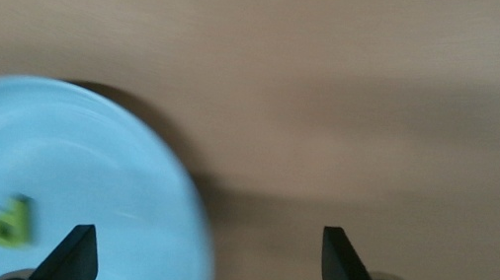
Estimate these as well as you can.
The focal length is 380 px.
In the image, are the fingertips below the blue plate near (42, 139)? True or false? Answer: True
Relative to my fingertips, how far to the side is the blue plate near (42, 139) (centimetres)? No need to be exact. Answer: 11 centimetres to the left
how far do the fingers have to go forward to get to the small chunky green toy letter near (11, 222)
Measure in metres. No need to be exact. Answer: Approx. 0.07 metres
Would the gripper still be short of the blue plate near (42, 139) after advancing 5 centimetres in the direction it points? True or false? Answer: True
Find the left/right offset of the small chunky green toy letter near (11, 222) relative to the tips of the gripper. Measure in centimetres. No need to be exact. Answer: 13 centimetres to the left
